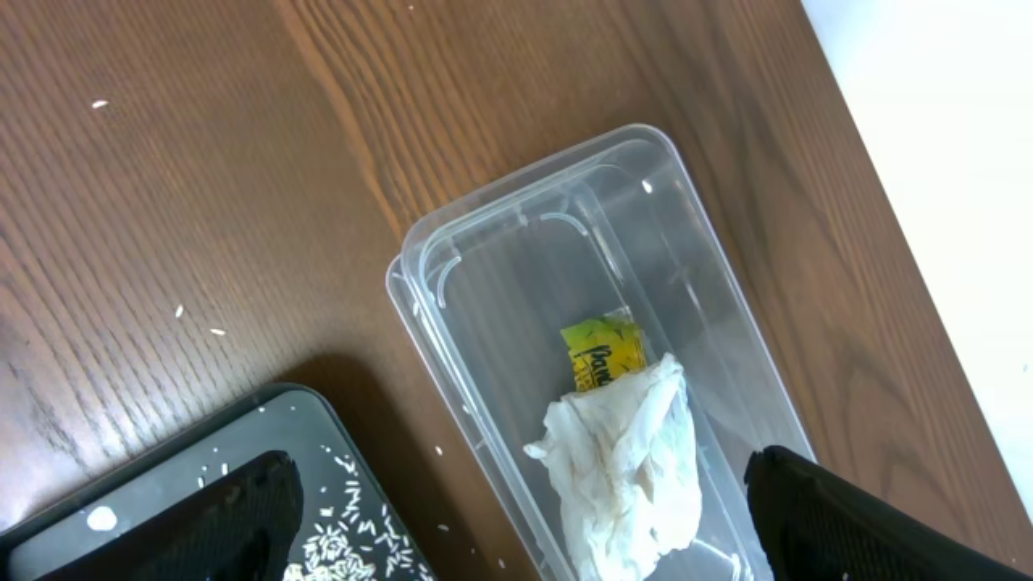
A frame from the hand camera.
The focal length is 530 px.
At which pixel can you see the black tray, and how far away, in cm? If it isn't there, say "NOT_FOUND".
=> 178,472, 26.9 cm
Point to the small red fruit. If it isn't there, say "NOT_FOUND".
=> NOT_FOUND
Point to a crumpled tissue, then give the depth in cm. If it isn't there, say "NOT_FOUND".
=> 630,460, 30.0 cm
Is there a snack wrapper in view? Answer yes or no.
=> Yes.
